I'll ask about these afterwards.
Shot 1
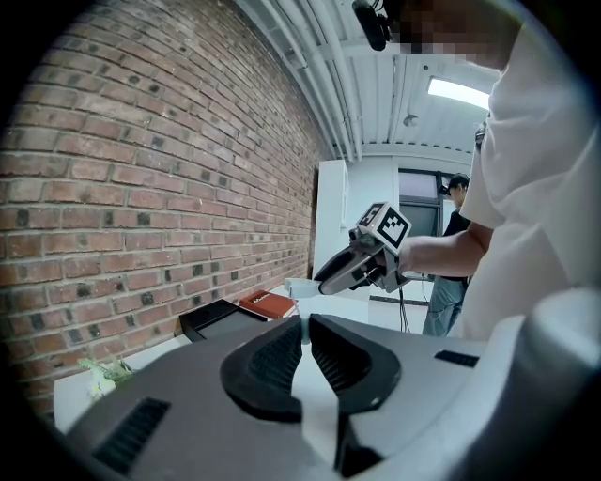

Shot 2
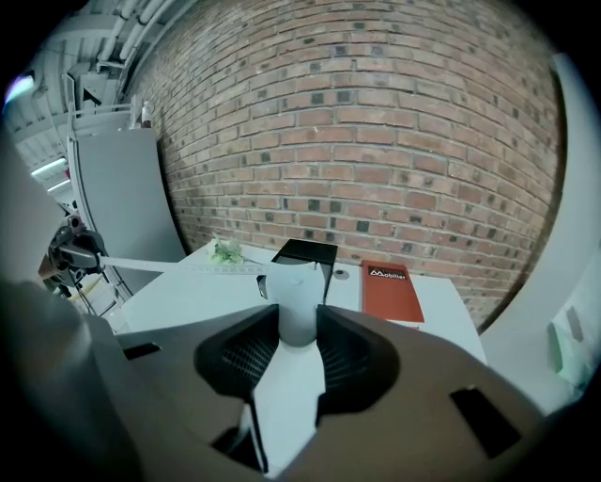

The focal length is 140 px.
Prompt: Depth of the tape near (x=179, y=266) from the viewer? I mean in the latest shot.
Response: Close to 54.0 centimeters.

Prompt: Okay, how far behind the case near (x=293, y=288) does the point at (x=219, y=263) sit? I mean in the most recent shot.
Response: It's 46.1 centimeters deeper.

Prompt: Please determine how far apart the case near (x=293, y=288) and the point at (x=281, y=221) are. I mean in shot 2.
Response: 48.3 centimeters or so.

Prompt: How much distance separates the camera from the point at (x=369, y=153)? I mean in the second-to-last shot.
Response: 225.5 centimeters from the camera.

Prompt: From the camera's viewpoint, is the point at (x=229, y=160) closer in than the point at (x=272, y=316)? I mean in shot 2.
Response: no

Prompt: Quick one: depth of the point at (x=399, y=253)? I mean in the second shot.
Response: It's about 46.4 centimeters away.

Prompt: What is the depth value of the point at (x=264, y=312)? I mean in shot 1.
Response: It's roughly 59.2 centimeters from the lens.

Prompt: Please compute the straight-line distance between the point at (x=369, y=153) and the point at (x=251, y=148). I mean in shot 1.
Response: Roughly 251.9 centimeters in a straight line.

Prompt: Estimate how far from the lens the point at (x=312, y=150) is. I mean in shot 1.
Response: 134.4 centimeters from the camera.

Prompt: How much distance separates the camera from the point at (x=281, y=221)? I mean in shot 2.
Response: It's about 57.9 centimeters away.

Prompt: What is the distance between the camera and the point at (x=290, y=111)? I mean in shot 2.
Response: About 37.5 centimeters.

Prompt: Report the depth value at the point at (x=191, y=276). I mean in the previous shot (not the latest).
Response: The point at (x=191, y=276) sits about 42.6 centimeters away.

